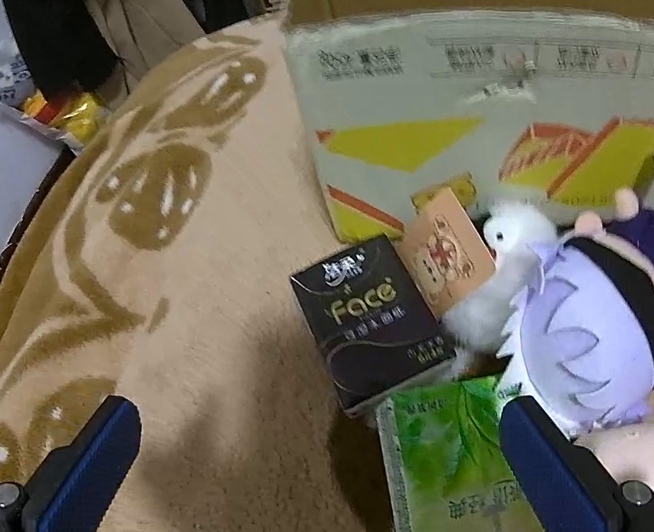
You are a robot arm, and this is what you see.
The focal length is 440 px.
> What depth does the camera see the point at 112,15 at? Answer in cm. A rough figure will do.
That's 77 cm.
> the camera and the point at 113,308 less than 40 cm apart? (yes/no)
yes
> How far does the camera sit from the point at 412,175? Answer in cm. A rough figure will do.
About 17 cm from the camera.
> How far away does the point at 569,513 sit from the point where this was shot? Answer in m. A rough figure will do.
Approximately 0.07 m.
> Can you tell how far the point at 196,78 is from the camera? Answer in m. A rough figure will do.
0.38 m, roughly.
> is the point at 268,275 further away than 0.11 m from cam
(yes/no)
yes
